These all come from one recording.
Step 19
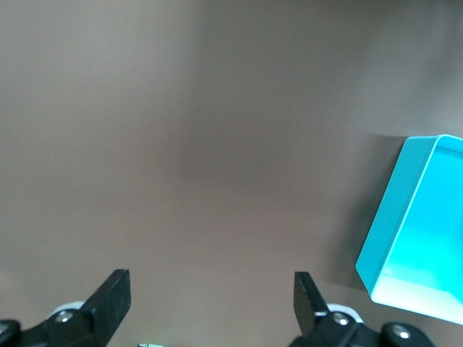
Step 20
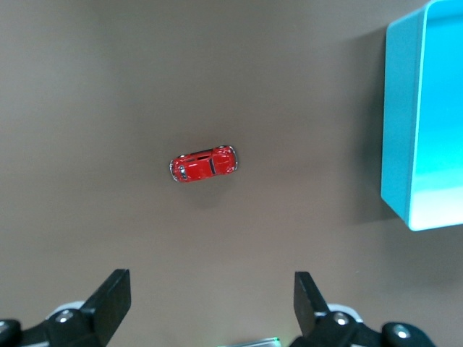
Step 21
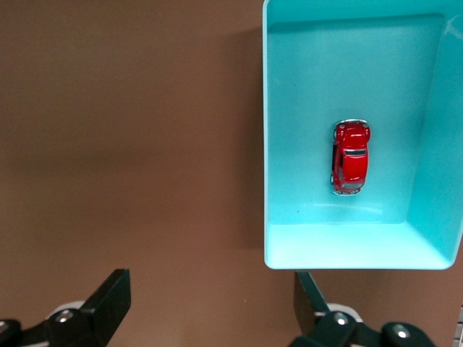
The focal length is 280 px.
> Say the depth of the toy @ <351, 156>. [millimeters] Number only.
385
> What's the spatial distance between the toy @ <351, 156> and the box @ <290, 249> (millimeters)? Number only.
157
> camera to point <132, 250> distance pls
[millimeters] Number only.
497
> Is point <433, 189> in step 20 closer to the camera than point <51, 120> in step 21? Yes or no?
No
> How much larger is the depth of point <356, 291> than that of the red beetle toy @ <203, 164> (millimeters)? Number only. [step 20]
148
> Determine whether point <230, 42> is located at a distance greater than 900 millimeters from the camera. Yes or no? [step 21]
No
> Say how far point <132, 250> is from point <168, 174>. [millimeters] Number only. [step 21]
165
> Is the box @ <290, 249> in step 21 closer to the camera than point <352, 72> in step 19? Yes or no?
Yes
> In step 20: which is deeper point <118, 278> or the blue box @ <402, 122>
blue box @ <402, 122>
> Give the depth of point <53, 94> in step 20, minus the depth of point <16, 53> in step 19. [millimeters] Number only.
-90
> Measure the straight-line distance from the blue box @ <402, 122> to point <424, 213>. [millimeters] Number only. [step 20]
171
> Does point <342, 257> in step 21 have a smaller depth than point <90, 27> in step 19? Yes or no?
Yes
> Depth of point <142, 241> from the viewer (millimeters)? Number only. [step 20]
528
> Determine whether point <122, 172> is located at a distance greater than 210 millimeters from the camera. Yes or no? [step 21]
Yes
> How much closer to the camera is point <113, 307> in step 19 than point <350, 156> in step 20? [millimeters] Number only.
365
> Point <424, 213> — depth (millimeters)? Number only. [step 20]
470
